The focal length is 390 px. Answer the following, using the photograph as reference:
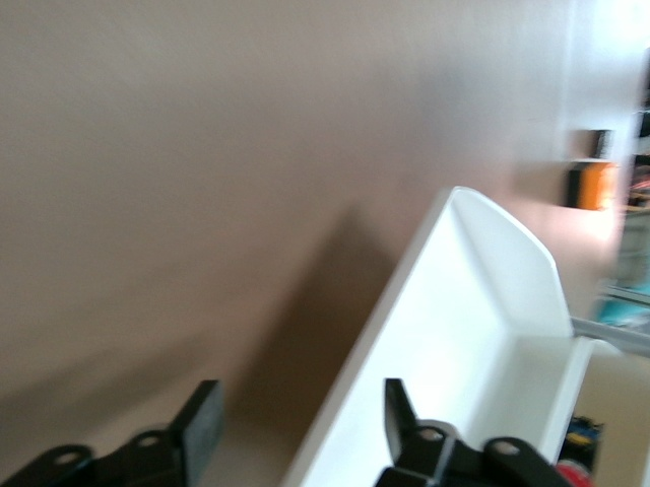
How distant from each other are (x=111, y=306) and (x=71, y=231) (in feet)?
0.147

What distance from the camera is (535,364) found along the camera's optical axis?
0.385 m

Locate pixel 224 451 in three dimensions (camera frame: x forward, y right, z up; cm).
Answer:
(28.2, -7.4, -14.7)

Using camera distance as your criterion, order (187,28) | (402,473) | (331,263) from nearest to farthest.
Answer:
(402,473) → (187,28) → (331,263)

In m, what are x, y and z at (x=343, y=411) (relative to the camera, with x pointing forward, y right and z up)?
(0.223, 0.009, -0.093)

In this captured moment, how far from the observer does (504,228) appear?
0.308 meters

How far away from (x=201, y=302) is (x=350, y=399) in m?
0.109

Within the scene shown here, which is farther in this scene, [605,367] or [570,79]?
[570,79]

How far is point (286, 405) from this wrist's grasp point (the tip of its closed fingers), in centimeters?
16.9

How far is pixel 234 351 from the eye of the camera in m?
0.273

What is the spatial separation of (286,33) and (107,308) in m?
0.200

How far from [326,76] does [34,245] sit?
0.693 feet

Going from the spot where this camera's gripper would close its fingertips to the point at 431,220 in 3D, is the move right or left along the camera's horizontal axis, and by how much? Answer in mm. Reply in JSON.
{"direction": "right", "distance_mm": 82}

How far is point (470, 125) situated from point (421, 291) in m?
0.244

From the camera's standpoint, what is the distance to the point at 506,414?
14.33 inches

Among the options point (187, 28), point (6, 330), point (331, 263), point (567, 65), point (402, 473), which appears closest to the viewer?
point (402, 473)

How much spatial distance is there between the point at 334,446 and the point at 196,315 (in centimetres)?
11.7

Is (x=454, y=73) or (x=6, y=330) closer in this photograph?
(x=6, y=330)

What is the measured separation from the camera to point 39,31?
0.551 feet

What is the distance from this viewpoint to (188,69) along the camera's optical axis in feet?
0.705

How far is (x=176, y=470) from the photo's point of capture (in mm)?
94

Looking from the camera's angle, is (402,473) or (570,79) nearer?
(402,473)

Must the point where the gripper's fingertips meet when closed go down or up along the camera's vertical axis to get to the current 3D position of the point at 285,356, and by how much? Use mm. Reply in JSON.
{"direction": "down", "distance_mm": 23}

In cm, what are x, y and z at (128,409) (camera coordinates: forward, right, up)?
(22.6, -11.6, -9.4)

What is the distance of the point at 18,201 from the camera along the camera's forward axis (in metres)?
0.173

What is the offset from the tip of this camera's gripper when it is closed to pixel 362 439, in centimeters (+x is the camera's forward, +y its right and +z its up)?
(9.8, 3.3, -6.6)

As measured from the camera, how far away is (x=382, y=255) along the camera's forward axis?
37.3 centimetres
